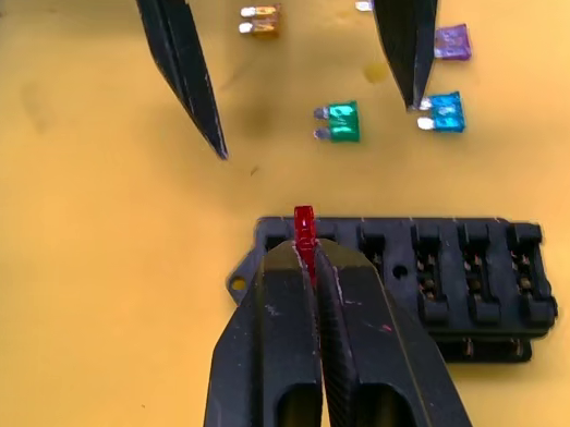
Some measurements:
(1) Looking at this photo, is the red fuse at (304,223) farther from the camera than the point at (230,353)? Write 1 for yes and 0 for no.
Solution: 1
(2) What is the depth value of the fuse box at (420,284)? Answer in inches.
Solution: That's 5.5 inches.
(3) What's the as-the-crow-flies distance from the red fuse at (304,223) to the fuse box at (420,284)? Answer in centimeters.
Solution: It's about 5.6 centimeters.
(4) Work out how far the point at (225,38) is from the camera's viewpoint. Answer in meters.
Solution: 0.201 meters from the camera.
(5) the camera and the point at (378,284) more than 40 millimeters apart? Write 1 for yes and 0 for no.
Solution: 1
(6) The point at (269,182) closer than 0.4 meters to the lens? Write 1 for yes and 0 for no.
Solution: 1
